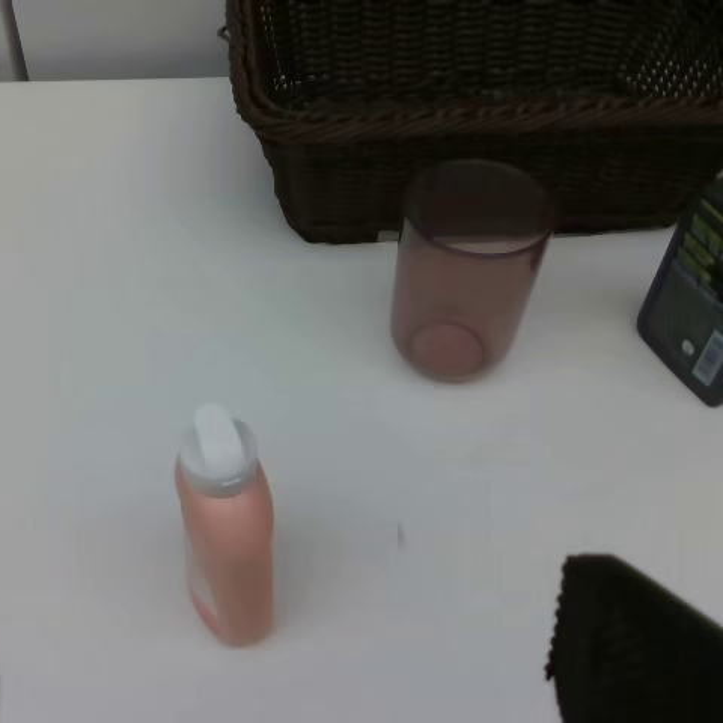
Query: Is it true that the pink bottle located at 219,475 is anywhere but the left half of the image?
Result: no
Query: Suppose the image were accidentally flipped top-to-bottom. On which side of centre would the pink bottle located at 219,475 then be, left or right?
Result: left
